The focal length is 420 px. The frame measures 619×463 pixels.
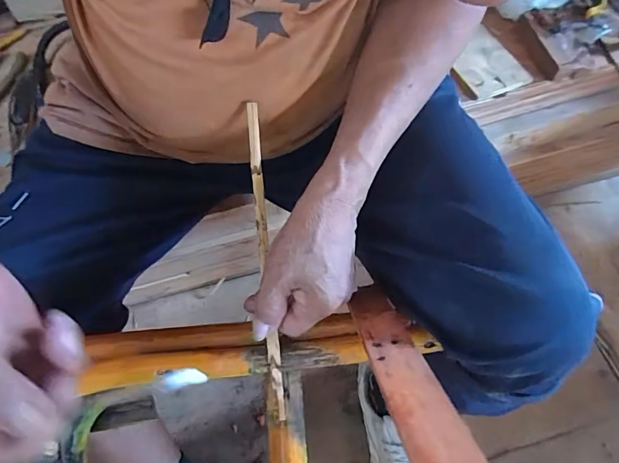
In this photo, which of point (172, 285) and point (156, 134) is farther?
point (172, 285)

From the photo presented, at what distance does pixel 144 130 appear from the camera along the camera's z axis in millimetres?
389

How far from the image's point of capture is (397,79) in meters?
0.309

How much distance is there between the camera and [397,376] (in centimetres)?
26.3

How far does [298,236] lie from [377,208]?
3.76 inches

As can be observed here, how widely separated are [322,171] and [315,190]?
0.019 metres

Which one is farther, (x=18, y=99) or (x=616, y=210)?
(x=616, y=210)

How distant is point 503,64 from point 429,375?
519 mm

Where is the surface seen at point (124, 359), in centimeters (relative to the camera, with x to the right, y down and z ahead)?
(-14.1, 9.8, 32.2)

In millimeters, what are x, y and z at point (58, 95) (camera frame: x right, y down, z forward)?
(-259, -140, 434)

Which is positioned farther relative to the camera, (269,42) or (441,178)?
(441,178)

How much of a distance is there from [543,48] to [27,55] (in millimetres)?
763

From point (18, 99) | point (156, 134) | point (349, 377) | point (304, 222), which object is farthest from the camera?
point (349, 377)

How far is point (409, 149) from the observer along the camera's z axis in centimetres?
35.7

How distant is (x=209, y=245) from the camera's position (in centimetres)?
64.0

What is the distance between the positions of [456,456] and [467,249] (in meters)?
0.156

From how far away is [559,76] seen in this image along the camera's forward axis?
593 millimetres

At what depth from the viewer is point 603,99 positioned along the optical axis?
2.210 feet

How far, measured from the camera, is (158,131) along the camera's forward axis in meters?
0.378

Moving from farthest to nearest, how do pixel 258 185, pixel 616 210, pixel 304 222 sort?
pixel 616 210 → pixel 258 185 → pixel 304 222

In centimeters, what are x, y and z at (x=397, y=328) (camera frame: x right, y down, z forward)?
(6.5, 7.2, 31.1)

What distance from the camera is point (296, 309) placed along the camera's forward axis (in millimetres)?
316

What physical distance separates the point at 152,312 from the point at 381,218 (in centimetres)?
54.1
